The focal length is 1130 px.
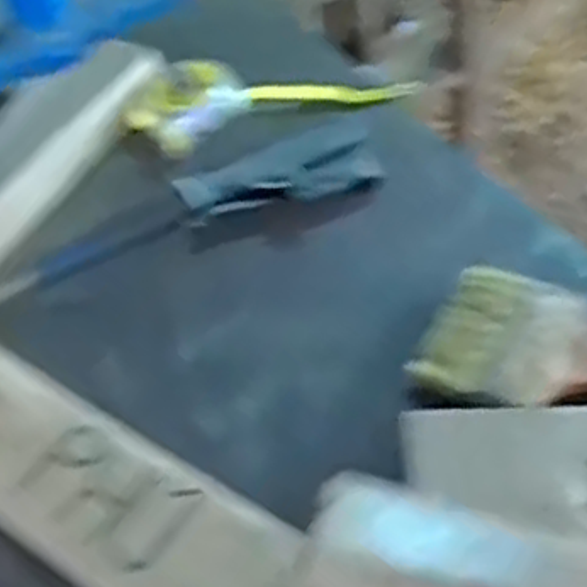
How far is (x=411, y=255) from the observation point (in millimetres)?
694

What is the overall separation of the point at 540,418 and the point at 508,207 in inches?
6.31

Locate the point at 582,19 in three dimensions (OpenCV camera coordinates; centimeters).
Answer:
(53.0, -50.2, 204.8)

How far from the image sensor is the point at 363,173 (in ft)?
2.41

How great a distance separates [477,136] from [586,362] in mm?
1226

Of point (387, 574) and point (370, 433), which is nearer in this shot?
point (387, 574)

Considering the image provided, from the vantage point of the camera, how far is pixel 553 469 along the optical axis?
0.56m

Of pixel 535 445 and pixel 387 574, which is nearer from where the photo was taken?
pixel 387 574

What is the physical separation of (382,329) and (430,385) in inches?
1.91

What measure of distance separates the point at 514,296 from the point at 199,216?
210 mm

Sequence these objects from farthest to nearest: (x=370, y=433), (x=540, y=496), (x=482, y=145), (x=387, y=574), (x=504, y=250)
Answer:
(x=482, y=145) → (x=504, y=250) → (x=370, y=433) → (x=540, y=496) → (x=387, y=574)

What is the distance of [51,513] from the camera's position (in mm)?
597

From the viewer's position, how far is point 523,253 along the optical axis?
2.224ft

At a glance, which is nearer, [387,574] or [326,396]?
[387,574]

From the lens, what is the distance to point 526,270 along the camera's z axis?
2.198 feet

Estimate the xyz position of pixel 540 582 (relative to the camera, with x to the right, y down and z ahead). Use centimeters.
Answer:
(9.1, 10.7, 42.8)

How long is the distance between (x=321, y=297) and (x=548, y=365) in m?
0.14

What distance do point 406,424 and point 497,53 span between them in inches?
61.42

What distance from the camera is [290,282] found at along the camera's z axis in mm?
689

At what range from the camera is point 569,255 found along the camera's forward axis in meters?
0.68

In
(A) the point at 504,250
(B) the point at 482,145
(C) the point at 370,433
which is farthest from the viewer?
(B) the point at 482,145

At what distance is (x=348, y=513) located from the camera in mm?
440

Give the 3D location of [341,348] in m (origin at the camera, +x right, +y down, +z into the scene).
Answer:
(0.028, 0.031, 0.651)
